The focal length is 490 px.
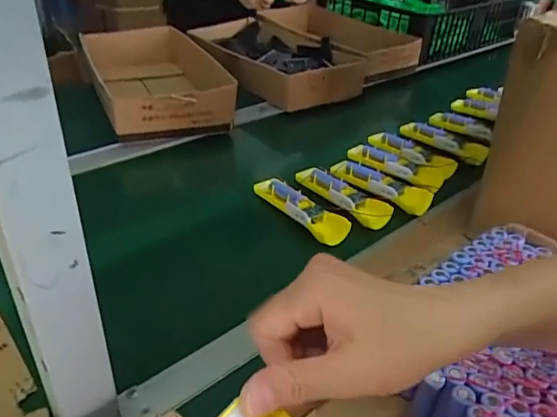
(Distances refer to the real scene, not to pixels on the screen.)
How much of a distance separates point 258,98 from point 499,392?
27.92 inches

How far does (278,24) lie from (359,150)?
46.0 centimetres

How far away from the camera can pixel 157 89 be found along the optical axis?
3.239 feet

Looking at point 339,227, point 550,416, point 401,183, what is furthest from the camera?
point 401,183

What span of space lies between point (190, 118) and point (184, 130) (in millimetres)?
24

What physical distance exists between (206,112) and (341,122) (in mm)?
328

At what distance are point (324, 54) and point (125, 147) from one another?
1.534 ft

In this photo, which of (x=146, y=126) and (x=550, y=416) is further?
(x=146, y=126)

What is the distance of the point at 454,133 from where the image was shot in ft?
2.812

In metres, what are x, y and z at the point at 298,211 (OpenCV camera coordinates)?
(0.027, 0.005, 0.643)

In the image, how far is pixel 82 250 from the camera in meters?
0.290

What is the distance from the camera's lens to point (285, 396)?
24.1cm

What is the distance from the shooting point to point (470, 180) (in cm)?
76.1

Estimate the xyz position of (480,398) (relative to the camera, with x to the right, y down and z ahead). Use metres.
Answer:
(0.159, 0.150, 0.383)

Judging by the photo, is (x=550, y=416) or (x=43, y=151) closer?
(x=43, y=151)

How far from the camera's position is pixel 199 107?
777 mm

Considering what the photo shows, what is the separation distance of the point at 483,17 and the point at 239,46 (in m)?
0.581

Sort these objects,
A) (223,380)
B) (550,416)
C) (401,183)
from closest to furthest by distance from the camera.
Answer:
(550,416)
(223,380)
(401,183)

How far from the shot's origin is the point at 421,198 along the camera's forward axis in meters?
0.689

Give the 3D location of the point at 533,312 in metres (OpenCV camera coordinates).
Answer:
(0.153, 0.063, 0.292)

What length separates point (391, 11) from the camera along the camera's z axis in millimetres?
1049

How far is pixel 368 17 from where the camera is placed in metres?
1.126

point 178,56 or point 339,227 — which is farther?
point 178,56
